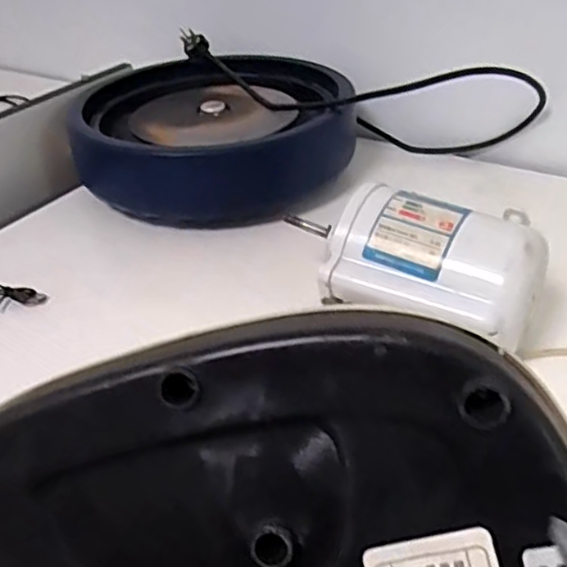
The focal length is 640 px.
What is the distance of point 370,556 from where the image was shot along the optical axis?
0.178 m

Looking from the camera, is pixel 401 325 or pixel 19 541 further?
pixel 19 541

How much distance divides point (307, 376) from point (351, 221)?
276 mm

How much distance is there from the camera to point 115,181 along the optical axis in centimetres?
63.9

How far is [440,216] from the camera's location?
0.432 meters

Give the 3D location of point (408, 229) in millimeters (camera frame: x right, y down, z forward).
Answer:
(83, -36, 429)

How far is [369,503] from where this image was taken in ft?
0.585

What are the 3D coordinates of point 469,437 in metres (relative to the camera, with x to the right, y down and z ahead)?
(0.050, 0.041, 0.173)

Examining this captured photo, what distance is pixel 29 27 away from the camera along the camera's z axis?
1.523 m

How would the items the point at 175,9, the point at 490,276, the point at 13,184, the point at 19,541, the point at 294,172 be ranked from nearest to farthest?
the point at 19,541 → the point at 490,276 → the point at 294,172 → the point at 13,184 → the point at 175,9

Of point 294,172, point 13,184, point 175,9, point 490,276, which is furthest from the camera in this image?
point 175,9

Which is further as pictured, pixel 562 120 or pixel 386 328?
pixel 562 120

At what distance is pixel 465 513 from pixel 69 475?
11.6 cm

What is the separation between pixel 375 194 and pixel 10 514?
1.062ft

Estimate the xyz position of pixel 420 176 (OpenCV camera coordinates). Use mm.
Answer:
(148, -116, 697)

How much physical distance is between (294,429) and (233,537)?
37 millimetres

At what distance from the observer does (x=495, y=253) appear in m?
0.408

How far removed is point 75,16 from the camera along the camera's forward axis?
5.199 feet

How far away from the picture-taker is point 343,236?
44.3 cm

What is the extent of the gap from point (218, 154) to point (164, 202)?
0.079 meters

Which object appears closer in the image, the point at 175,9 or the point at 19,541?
the point at 19,541

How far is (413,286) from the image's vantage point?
422 mm

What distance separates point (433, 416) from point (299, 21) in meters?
1.763
